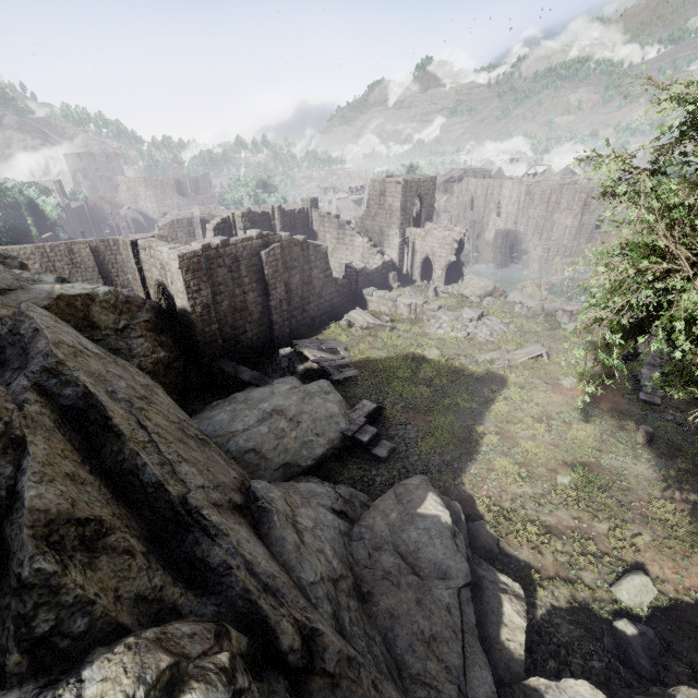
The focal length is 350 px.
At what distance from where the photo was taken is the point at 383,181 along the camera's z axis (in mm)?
34469

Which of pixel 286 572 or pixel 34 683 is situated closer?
pixel 34 683

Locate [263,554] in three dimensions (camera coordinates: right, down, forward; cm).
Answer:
(-152, 366, 621)

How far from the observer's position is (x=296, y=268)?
23.1 m

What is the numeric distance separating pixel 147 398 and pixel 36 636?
666 cm

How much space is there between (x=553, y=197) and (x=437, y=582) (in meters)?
56.1

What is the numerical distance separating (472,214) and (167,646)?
2950 inches

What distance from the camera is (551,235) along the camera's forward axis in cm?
5053

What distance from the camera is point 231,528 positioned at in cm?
610

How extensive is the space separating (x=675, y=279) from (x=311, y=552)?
7751 mm

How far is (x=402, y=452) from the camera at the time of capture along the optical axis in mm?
13938

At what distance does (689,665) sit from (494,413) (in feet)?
29.4

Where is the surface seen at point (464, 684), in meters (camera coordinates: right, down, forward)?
(2.04, 5.95, 6.19)

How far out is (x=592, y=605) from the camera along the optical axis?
8.59m

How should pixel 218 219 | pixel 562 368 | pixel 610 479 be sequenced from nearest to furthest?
pixel 610 479 → pixel 562 368 → pixel 218 219

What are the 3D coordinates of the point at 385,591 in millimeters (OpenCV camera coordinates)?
(795, 5283, 7598)

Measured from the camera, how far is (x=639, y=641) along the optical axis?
7.68 meters

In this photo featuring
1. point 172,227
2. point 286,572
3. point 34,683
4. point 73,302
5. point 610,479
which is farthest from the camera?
point 172,227

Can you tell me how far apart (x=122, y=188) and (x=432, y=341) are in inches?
3483

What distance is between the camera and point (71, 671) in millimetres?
3346

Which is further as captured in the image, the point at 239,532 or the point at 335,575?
the point at 335,575

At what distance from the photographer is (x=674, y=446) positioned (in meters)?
13.1

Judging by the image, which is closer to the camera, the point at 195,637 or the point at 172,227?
the point at 195,637
